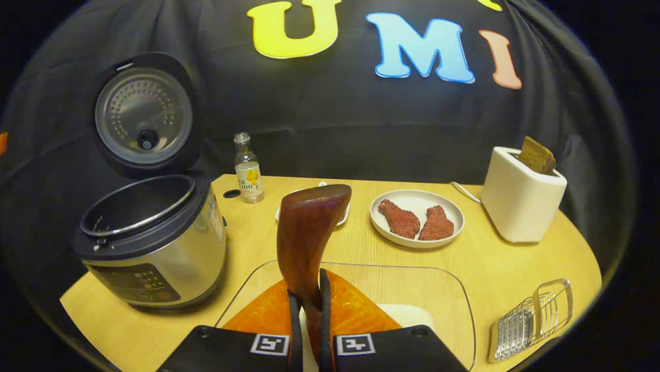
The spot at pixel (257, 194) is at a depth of 54 centimeters.
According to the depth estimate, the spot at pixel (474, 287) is 26 centimeters from the camera.
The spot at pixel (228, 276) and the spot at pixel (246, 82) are 70 centimeters apart.
